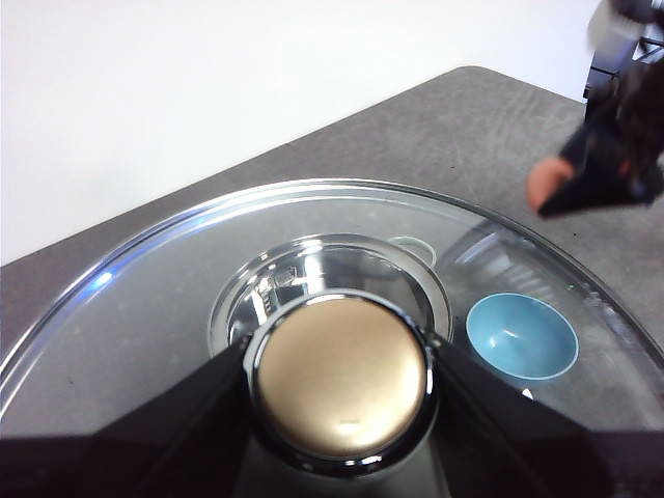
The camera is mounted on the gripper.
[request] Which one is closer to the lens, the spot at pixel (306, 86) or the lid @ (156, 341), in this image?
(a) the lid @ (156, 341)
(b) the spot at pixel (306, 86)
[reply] a
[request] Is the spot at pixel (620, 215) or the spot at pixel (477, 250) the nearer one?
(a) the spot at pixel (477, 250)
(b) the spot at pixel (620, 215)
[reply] a
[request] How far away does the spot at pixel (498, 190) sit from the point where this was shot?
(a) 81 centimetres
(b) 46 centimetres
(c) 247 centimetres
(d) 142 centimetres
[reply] a
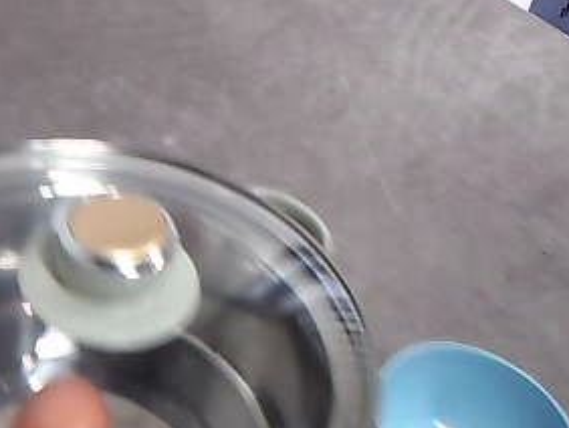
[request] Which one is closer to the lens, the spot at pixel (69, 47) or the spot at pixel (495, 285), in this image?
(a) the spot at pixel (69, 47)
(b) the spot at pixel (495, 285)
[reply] b
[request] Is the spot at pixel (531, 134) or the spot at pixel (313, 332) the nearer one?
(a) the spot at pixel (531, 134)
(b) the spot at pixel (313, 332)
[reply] b
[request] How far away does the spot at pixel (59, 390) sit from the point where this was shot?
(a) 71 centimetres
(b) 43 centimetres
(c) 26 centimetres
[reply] b
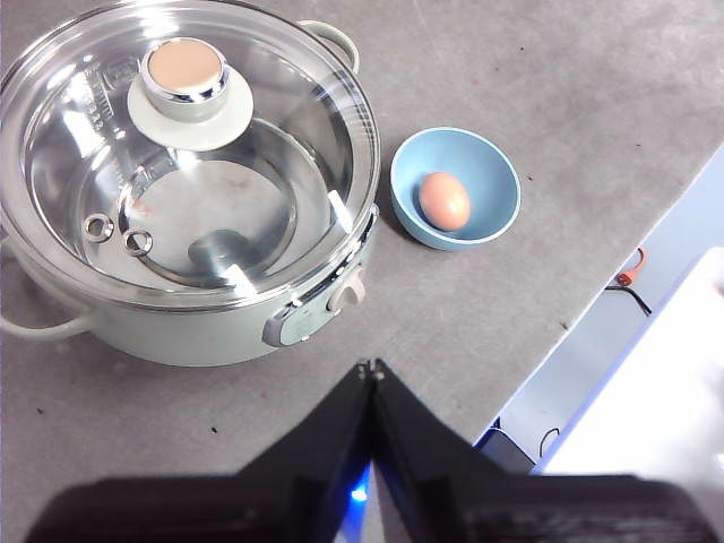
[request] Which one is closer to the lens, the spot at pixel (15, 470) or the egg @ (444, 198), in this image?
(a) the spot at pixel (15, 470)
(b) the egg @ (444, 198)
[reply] a
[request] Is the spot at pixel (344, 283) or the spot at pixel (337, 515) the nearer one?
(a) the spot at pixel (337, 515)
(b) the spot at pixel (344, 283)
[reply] a
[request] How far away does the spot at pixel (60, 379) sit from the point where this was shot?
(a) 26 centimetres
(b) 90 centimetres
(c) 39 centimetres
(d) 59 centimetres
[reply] c
